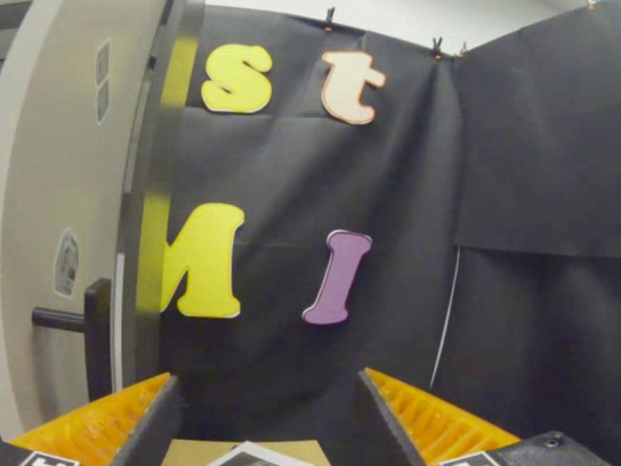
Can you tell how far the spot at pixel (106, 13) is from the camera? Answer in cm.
15.5 centimeters.
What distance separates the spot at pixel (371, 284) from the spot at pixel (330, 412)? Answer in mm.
478 millimeters.
